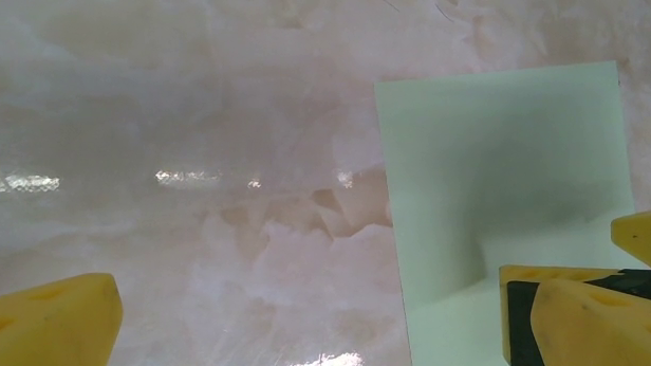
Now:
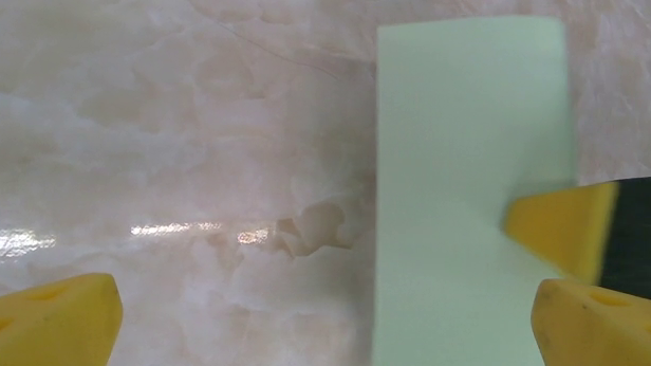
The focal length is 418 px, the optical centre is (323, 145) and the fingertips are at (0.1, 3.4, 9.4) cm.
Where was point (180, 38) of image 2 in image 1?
out of view
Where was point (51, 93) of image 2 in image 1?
[0, 5]
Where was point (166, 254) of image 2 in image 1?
[168, 234]
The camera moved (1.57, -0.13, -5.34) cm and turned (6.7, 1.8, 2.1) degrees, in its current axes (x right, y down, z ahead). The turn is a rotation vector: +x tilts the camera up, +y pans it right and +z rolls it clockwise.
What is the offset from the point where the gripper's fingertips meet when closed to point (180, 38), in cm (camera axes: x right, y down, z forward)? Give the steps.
In image 1: out of view, so can't triangulate
Estimated depth ≈ 20.3 cm
Right of the camera = (x − centre x) × depth ÷ focal length = (180 − 323) × 20.3 ÷ 418 = -6.9 cm
Down from the camera = (y − centre y) × depth ÷ focal length = (38 − 145) × 20.3 ÷ 418 = -5.2 cm
From the fingertips = (right, down, depth) − fingertips = (-6.9, -5.2, 20.3) − (0.1, 3.4, 9.4) = (-7.0, -8.6, 10.9) cm
If I closed now, would that point be between the fingertips? no
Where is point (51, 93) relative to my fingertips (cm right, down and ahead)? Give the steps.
In image 1: (0, 5)
Lens distortion: small
Corrected for the turn = (0, 5) rotated by (-6.7, -1.8, -2.1) degrees = (-15, 67)
Disparity in x = -15 − 51 = -66 px
Pixels from centre = -15 − 323 = -338 px
Depth = (focal length × move right − pixels from centre × move ahead) ÷ disparity = (418 × 1.57 − (-338) × (-5.34)) ÷ (-66) = (656.26 − 1804.92) ÷ (-66) = -1148.66 ÷ (-66) = 17.4 cm
Right of the camera ≈ -11.6 cm
Down from the camera ≈ -2.2 cm
From the fingertips = (right, down, depth) − fingertips = (-11.6, -2.2, 17.4) − (0.1, 3.4, 9.4) = (-11.7, -5.6, 8.0) cm
If I closed now, would that point be between the fingertips? no
